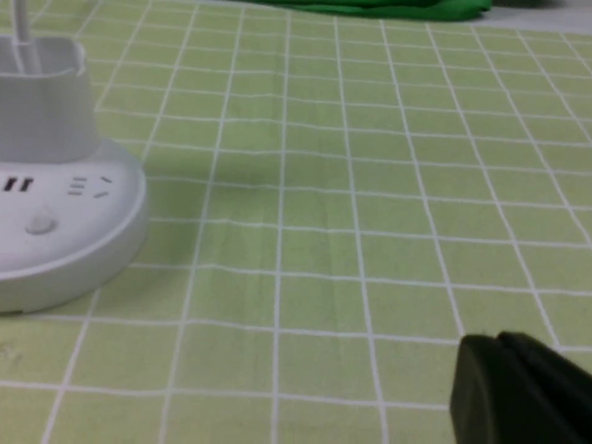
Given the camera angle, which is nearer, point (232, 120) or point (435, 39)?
point (232, 120)

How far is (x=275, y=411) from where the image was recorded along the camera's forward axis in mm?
257

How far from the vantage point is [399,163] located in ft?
1.375

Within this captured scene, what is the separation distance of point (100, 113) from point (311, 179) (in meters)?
0.176

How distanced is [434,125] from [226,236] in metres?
0.217

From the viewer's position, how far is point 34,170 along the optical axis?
1.059 feet

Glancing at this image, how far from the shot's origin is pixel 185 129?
429 mm

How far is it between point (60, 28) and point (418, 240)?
0.406 meters

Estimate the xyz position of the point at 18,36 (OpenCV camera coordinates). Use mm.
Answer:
(-149, -100, 303)

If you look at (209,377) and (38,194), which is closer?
(209,377)

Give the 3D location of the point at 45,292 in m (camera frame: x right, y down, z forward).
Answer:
(-0.126, 0.036, 0.281)

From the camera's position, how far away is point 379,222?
366mm

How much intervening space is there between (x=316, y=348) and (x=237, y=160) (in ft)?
0.555

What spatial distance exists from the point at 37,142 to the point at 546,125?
1.298 ft

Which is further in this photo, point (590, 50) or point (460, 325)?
point (590, 50)

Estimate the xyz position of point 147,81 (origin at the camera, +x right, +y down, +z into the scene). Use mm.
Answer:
(-127, -120, 479)

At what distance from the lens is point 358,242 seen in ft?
1.146

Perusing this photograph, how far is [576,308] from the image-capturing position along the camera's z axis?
1.061ft

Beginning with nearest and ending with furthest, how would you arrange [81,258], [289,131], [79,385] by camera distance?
[79,385], [81,258], [289,131]

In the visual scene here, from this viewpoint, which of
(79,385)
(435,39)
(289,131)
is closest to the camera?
(79,385)

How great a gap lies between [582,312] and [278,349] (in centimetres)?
17.7

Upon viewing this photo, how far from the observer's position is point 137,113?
0.439m

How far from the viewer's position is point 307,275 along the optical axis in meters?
0.324
